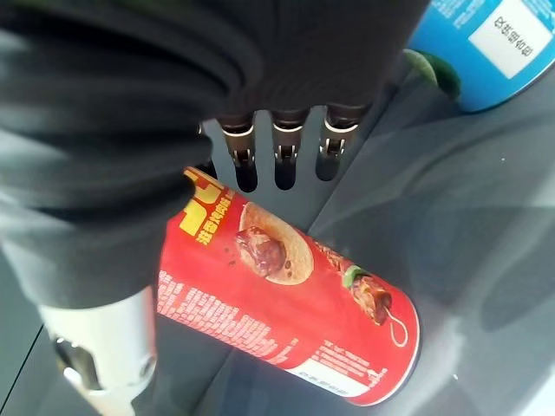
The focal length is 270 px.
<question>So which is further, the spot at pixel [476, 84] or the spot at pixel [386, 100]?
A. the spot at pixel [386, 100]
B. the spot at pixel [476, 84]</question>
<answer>A</answer>
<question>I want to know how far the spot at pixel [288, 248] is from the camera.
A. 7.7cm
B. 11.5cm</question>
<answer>B</answer>
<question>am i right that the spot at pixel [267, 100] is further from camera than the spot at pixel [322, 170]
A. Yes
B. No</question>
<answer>B</answer>
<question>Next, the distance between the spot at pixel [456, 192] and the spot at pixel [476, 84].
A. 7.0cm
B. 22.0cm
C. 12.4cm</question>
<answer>A</answer>
